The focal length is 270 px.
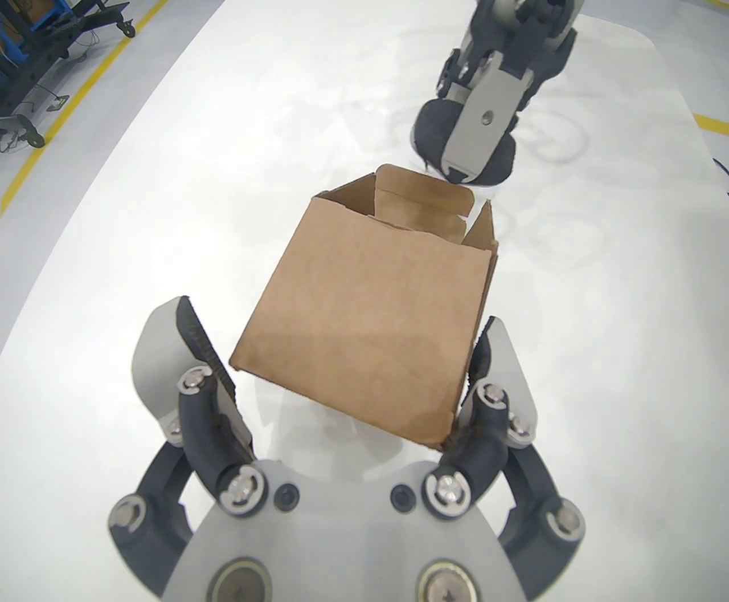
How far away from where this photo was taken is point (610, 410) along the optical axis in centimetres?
16.1

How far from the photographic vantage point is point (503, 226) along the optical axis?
0.685ft

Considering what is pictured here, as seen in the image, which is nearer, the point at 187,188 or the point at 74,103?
the point at 187,188

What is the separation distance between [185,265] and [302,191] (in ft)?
0.36

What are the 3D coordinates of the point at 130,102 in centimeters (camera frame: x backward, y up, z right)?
(-126.2, 101.4, -108.8)

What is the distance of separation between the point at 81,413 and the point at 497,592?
9.48 inches

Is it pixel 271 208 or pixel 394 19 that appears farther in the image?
pixel 394 19

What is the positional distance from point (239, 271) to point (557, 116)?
32.9 centimetres

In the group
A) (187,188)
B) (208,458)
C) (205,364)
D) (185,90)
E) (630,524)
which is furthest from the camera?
(185,90)

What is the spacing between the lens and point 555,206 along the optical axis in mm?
214

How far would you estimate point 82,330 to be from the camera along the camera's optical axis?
19.0 centimetres

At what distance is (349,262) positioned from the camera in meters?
0.11

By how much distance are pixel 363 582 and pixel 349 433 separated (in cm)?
11.8

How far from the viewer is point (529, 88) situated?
0.397 feet

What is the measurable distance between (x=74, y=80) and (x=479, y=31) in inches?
96.83

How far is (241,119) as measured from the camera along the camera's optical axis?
0.26 meters

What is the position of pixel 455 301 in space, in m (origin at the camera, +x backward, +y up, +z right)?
(-0.102, 0.002, 0.040)

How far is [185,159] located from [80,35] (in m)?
2.45

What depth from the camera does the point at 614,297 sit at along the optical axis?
186 mm

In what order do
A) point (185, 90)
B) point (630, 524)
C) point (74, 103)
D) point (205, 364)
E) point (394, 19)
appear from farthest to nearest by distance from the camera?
point (74, 103) > point (394, 19) > point (185, 90) > point (630, 524) > point (205, 364)

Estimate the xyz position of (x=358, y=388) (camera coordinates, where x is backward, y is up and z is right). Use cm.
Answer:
(-9.2, -2.8, 0.3)

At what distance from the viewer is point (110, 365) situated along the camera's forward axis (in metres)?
0.18
